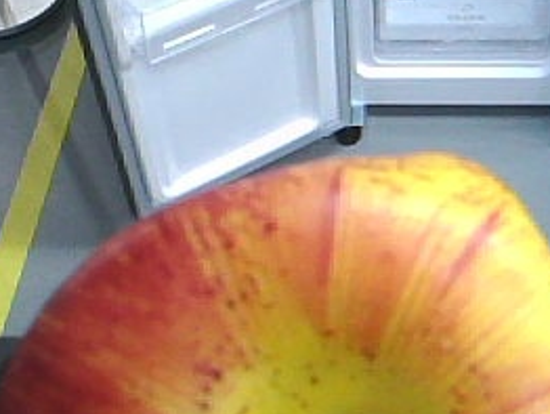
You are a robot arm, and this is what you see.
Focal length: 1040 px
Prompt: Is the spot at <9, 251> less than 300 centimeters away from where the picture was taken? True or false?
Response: true

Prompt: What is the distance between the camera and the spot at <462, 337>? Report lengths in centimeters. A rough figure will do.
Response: 10 centimeters

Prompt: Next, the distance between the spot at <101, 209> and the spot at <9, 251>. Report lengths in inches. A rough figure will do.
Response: 6 inches

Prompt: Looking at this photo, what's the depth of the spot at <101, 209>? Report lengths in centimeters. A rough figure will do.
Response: 166 centimeters

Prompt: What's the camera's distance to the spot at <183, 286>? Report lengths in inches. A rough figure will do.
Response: 4 inches

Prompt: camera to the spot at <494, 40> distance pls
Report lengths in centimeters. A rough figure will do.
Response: 166 centimeters

